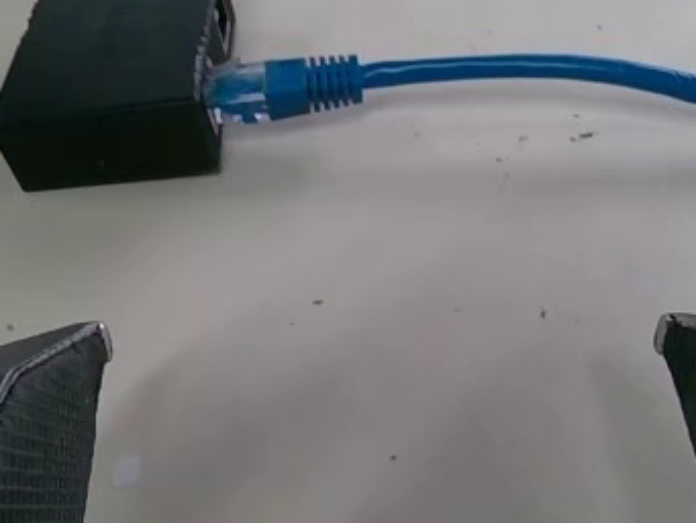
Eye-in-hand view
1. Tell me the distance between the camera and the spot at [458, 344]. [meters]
Close to 0.132 meters.
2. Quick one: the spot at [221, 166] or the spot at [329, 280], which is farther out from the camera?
The spot at [221, 166] is the more distant one.
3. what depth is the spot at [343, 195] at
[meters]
Depth: 0.162 meters.
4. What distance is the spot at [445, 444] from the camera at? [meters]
It's about 0.121 meters away.
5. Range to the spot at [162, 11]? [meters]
I'd say 0.178 meters.
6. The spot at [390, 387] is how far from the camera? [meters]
The depth is 0.128 meters.
